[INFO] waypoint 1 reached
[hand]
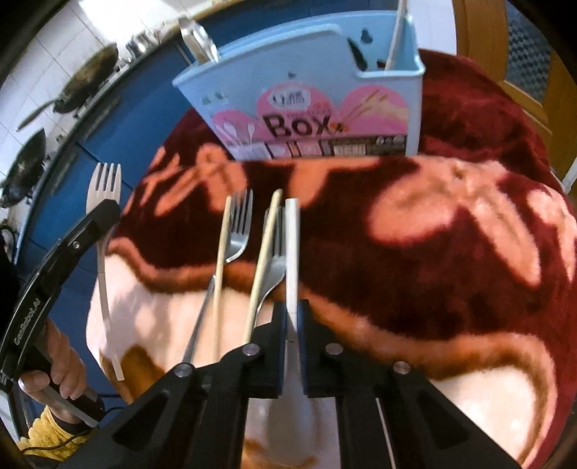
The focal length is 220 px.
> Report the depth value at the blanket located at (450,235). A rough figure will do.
roughly 11 centimetres
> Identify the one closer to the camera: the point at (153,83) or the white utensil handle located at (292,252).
the white utensil handle located at (292,252)
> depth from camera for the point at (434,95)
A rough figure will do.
roughly 16 centimetres
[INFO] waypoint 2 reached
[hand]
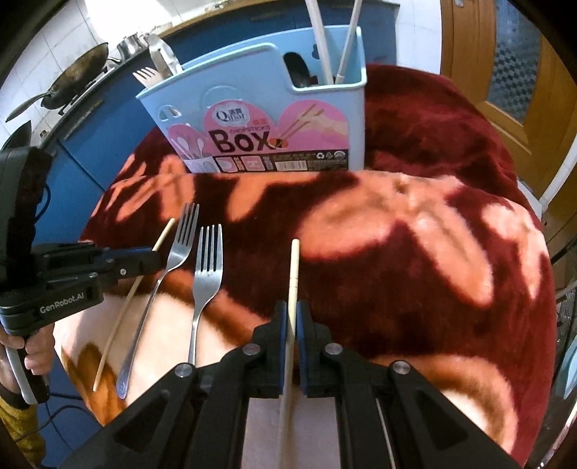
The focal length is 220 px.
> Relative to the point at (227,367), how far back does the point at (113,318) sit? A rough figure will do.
roughly 8 centimetres
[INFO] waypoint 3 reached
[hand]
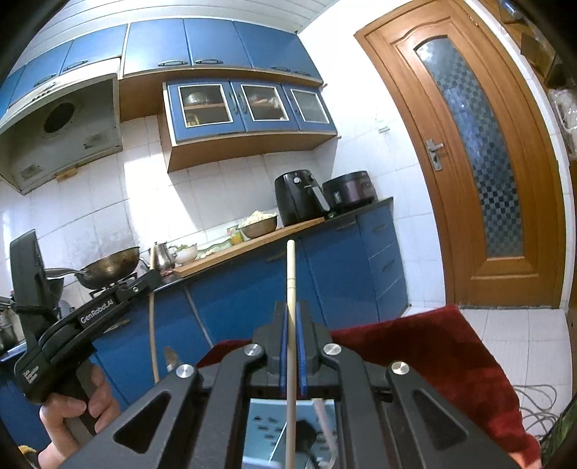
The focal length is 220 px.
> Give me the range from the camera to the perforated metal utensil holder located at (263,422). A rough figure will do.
roughly 17 centimetres
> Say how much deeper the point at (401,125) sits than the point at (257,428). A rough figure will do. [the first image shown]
roughly 2 centimetres
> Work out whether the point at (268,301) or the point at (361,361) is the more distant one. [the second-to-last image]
the point at (268,301)
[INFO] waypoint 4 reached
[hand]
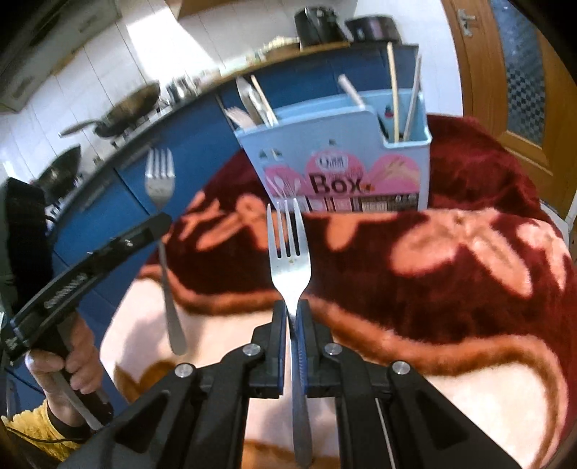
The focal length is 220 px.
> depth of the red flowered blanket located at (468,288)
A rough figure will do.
roughly 12 centimetres
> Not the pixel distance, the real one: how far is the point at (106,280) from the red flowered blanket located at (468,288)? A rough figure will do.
roughly 90 centimetres
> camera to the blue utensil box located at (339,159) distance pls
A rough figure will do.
roughly 18 centimetres
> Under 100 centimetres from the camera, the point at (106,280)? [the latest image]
yes
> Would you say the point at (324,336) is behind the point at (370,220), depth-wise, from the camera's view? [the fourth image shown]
no
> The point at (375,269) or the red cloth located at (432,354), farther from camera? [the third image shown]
the point at (375,269)
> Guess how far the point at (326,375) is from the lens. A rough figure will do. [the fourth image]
roughly 7 centimetres
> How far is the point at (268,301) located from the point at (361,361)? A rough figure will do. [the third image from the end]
roughly 7 centimetres
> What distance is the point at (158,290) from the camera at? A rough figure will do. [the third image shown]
roughly 56 centimetres
